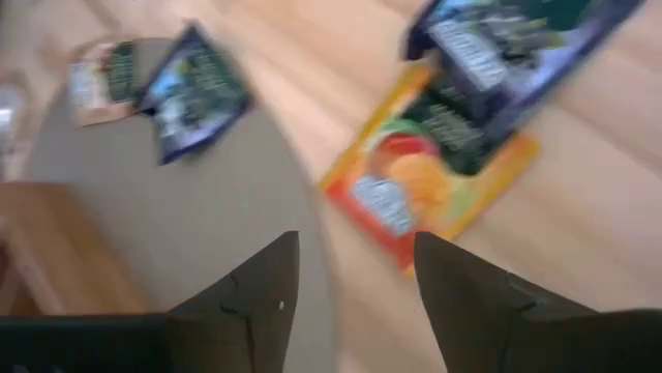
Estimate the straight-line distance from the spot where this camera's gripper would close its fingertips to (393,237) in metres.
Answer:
0.048

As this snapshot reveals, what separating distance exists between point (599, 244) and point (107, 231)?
314 mm

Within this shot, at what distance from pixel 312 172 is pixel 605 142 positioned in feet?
0.406

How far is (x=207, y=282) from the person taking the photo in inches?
8.42

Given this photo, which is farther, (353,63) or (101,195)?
(101,195)

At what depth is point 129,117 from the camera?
0.833 ft

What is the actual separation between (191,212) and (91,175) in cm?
12.6

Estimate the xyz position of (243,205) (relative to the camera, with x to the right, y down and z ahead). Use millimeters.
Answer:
(-50, 10, 200)

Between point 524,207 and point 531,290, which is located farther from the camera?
point 524,207

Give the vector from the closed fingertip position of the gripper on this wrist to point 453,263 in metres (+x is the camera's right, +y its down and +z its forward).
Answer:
(0.020, 0.000, -0.029)

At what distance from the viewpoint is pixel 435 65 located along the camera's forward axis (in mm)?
148

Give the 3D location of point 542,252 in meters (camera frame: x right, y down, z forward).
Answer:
(0.083, 0.025, 0.129)

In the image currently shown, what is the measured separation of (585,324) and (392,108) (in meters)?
0.124

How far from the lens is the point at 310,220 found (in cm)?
17.8

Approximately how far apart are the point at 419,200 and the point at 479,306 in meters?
0.081

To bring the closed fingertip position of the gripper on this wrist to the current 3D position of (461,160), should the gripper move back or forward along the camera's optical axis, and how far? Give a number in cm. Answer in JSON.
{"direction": "forward", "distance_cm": 3.1}

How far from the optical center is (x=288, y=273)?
0.273 ft

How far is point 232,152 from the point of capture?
0.671 ft

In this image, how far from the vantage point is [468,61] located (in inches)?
5.01

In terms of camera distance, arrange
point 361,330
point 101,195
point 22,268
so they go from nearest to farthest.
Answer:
point 361,330 < point 22,268 < point 101,195

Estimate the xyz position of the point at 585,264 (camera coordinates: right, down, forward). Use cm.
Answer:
(9.5, 2.8, 12.3)

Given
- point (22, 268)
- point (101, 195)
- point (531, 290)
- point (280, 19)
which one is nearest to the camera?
point (531, 290)

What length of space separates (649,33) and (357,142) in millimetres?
113

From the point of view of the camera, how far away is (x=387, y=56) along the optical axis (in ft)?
0.524

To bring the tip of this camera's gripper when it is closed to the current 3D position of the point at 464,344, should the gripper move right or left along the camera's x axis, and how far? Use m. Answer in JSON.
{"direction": "right", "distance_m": 0.021}

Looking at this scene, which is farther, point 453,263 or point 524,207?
point 524,207

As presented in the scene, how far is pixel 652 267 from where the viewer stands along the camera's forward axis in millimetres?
114
